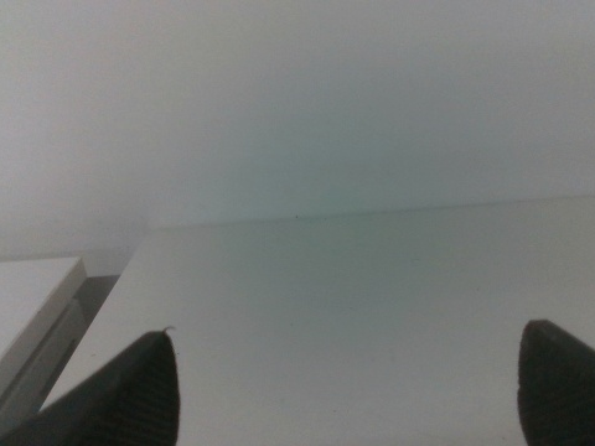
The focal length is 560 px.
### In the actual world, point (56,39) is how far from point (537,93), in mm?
It's about 490 millimeters.

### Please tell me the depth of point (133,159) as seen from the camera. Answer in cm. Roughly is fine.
Approximately 62 centimeters.

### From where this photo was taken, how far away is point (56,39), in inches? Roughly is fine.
The depth is 22 inches.

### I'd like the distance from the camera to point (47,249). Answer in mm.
I'd say 678 millimeters.

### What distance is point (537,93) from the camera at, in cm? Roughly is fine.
Close to 58 centimeters.

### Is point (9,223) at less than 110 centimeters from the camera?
yep

